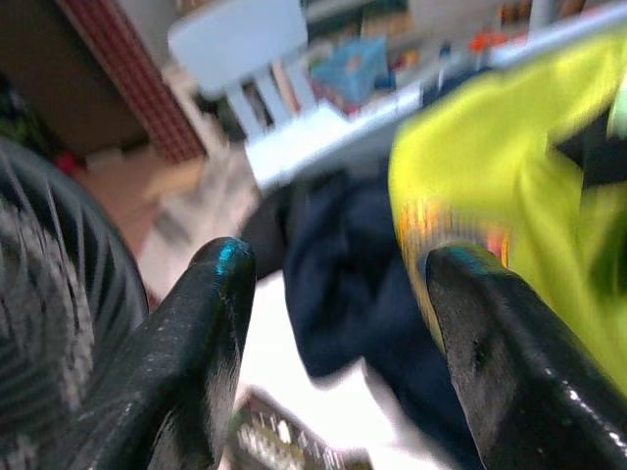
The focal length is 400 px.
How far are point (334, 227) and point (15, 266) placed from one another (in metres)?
0.20

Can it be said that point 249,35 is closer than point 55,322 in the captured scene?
No

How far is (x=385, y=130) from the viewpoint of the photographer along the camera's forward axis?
0.31m

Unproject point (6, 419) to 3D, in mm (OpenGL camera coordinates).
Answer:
(-196, -115, -246)

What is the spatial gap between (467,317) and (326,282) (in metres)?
0.13

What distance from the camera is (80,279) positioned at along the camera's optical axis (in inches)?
10.52

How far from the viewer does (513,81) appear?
6.48 inches

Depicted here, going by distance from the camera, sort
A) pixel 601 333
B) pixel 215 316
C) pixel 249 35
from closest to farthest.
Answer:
1. pixel 215 316
2. pixel 601 333
3. pixel 249 35

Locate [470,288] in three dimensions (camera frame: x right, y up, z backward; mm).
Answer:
(30, -10, -77)

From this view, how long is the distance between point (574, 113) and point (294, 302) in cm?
15.4

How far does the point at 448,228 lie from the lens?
0.450 feet

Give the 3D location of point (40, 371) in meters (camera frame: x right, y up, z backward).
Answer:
(-0.183, -0.089, -0.258)

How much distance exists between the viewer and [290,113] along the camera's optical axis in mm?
1128

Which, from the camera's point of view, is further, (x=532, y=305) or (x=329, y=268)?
(x=329, y=268)

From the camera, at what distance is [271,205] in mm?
293

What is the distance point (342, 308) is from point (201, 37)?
3.203ft

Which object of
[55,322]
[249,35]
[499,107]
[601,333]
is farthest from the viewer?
[249,35]

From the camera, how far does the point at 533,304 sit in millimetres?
68

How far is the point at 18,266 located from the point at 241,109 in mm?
894

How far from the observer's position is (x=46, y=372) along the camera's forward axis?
10.20 inches

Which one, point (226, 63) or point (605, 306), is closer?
point (605, 306)

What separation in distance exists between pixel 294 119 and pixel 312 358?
99.3cm

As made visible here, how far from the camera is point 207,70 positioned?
1.00 meters
